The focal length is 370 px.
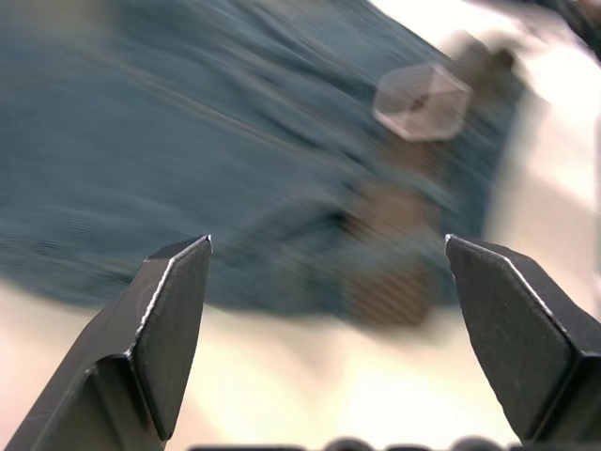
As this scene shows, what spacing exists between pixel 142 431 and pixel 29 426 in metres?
0.018

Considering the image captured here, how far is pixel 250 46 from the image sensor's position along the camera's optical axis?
11.99 inches

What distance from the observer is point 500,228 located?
0.805ft

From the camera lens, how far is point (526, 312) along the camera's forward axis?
2.70 inches

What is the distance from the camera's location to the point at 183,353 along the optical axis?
7.9 centimetres

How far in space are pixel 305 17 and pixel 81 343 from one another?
0.391 m

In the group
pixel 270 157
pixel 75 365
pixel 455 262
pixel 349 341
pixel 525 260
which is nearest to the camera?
pixel 75 365

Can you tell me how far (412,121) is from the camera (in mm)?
267

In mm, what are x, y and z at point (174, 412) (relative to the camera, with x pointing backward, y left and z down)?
(-73, 25, 37)

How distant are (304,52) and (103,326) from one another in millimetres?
316

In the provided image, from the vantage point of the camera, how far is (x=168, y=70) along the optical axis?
259 millimetres

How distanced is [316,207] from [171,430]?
14.4cm

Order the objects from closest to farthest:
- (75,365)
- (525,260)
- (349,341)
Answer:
1. (75,365)
2. (525,260)
3. (349,341)

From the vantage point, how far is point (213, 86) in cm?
26.3

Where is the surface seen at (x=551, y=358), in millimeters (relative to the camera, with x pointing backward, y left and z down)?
(-62, -43, 23)

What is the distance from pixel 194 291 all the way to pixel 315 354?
0.289ft

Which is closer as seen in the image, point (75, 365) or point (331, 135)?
point (75, 365)

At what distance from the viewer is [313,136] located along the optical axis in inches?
9.97

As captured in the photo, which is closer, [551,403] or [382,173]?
[551,403]

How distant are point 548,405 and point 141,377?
0.228ft

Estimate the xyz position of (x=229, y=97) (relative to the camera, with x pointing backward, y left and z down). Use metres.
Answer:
(-0.261, 0.049, -0.090)

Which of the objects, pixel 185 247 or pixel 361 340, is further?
pixel 361 340

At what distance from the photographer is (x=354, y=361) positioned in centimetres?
16.1
